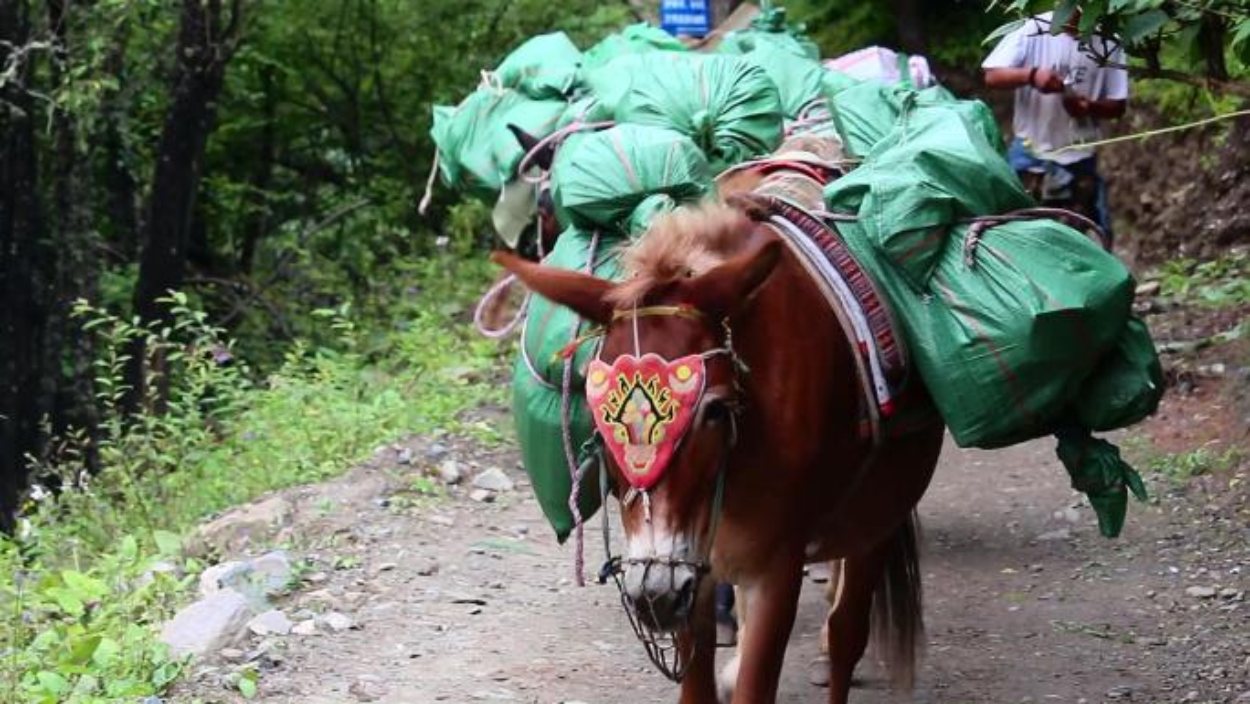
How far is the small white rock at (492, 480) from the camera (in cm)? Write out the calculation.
Edges: (472, 479), (513, 486)
True size ≈ 22.2 cm
Size in the image = √((513 − 472)² + (486 − 479)²) = 42 px
Focal length ≈ 1720 px
Depth = focal length × true size / size in the image = 1720 × 22.2 / 42 = 909.1 cm
